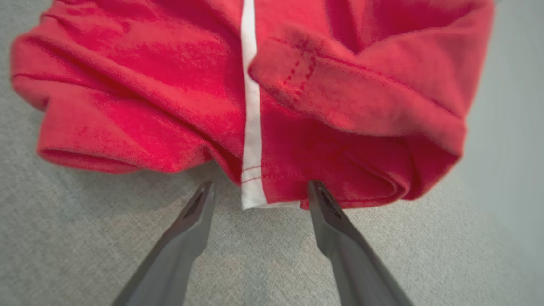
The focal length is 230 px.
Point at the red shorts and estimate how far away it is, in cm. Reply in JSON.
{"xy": [140, 109], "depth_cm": 9.6}
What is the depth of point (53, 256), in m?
0.101
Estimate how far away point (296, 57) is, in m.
0.063
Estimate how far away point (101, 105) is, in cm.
8.8
